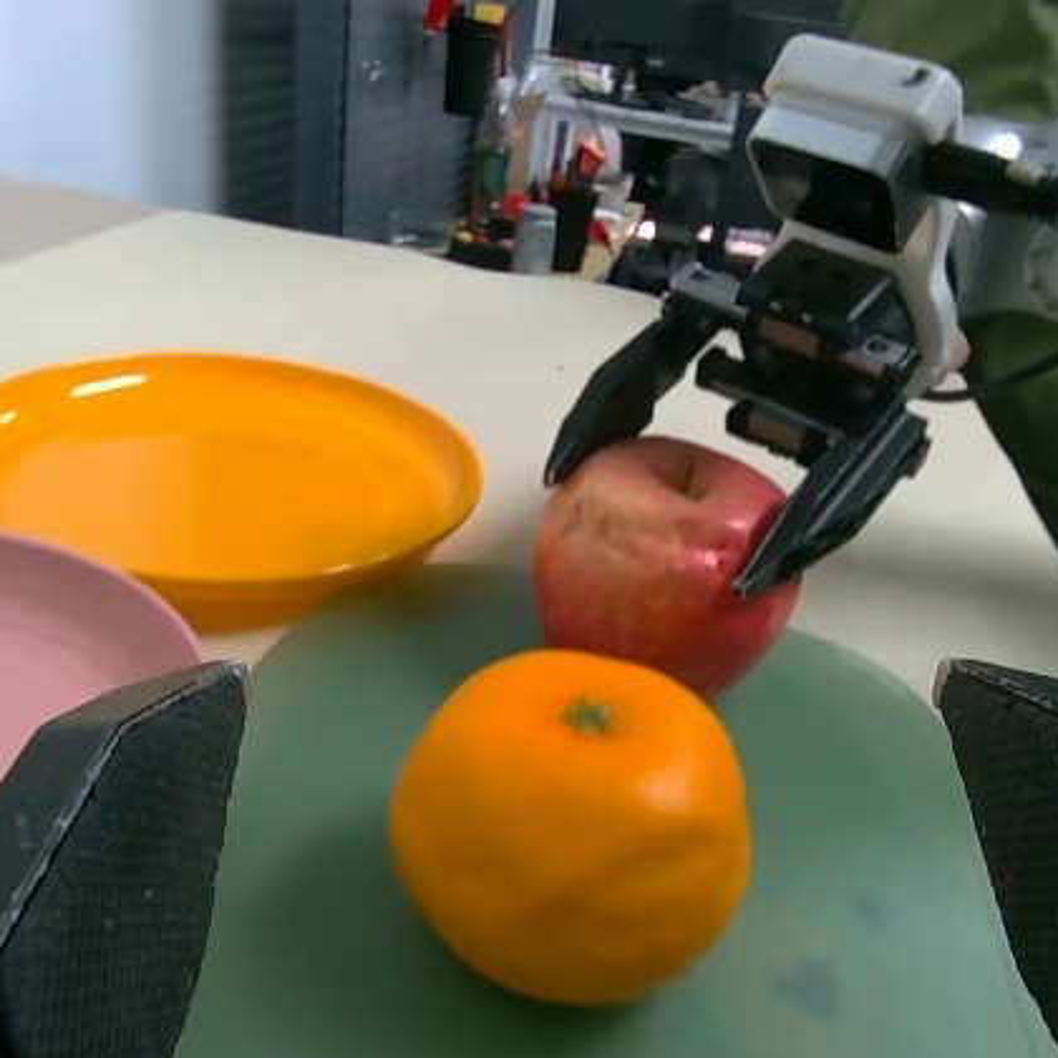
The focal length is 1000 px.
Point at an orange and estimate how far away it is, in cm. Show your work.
Position in the image: (568, 799)
Edge pixels: (391, 827), (746, 827)
Apparent span = 746 - 391 = 355 px
True span: about 7.0 cm
Distance from the camera = focal length * true span / apparent span = 1000 * 7.0 / 355 = 19.7 cm
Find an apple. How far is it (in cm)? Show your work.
Position in the image: (646, 535)
Edge pixels: (542, 516), (795, 603)
Apparent span = sqrt((795 - 542)^2 + (603 - 516)^2) = 268 px
True span: about 7.4 cm
Distance from the camera = focal length * true span / apparent span = 1000 * 7.4 / 268 = 27.6 cm
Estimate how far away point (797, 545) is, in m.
0.26
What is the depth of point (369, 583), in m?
0.33
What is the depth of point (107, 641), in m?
0.27
